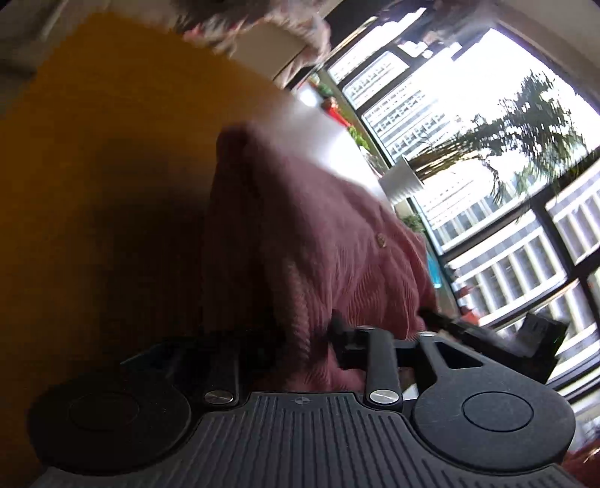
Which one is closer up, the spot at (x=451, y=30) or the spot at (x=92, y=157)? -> The spot at (x=92, y=157).
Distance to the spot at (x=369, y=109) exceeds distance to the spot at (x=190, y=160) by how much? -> 2725 millimetres.
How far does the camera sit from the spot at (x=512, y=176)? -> 1673 millimetres.
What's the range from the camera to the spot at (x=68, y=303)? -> 96 millimetres.
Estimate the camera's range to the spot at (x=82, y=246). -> 114 millimetres.
